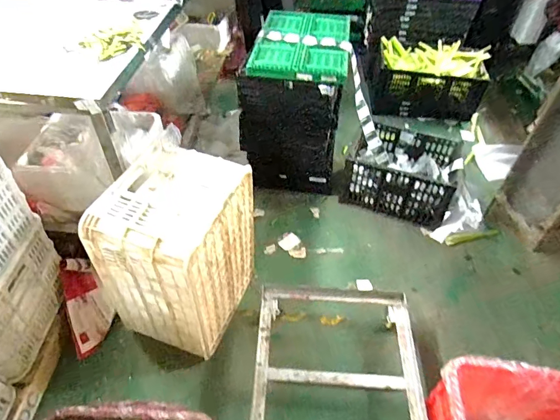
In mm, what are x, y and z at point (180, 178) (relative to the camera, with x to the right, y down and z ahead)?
(-294, -93, 1163)

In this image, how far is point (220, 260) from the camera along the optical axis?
3.941 feet

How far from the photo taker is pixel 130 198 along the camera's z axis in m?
1.095

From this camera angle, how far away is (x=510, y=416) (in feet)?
4.025

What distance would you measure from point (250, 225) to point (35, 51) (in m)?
0.840

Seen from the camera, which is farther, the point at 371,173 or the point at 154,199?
the point at 371,173

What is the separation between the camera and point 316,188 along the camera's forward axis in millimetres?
1989

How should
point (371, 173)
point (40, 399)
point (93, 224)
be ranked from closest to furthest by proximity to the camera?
1. point (93, 224)
2. point (40, 399)
3. point (371, 173)

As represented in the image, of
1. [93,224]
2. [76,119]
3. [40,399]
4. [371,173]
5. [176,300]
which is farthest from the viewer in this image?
[371,173]

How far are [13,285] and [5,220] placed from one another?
0.193 metres

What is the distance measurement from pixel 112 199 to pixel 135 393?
69.6 cm

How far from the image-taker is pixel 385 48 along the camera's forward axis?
8.578ft

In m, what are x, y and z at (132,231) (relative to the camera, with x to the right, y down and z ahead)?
(-0.376, 0.054, 1.002)

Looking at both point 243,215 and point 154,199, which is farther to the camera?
point 243,215

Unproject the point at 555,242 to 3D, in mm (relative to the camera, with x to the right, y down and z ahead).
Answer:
(1212, 141, 1775)

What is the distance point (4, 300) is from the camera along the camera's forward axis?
3.629 feet

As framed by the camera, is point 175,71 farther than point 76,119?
Yes

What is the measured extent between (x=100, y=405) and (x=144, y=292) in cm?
31.0

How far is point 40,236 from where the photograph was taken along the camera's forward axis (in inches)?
48.44

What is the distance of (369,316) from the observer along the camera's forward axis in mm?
1476

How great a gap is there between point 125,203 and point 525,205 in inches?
67.97

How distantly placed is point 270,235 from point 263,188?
29.8 centimetres

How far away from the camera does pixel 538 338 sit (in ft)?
5.090
